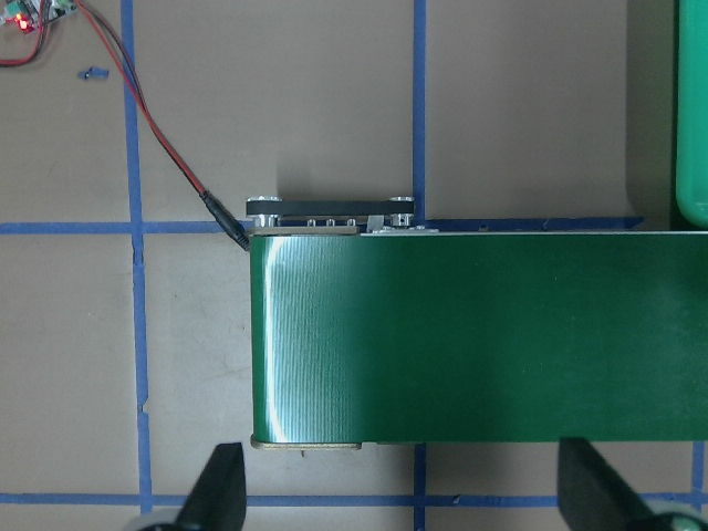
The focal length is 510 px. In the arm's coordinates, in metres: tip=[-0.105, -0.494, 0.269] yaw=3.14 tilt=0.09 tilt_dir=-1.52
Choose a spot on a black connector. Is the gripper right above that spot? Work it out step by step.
Black connector: pixel (225, 218)
Where the gripper would land: (378, 342)
Offset right in the picture ≈ -0.124 m
Offset up in the picture ≈ 0.096 m
Picture right, in the arm's axes = (cos(yaw), sin(yaw)) = (cos(3.14), sin(3.14)) = (-1.000, 0.002)
Picture up, in the arm's axes = (-sin(yaw), cos(yaw)) = (-0.002, -1.000)
Move = offset right * picture right + offset up * picture up = -0.124 * (-1.000, 0.002) + 0.096 * (-0.002, -1.000) = (0.124, -0.096) m
Target = tip + move = (-0.105, -0.494) + (0.124, -0.096) = (0.019, -0.590) m
Distance to move = sqrt(0.124^2 + (-0.096)^2) = 0.157 m
Lined up (within 0.02 m)? 0.157 >= 0.02, so no
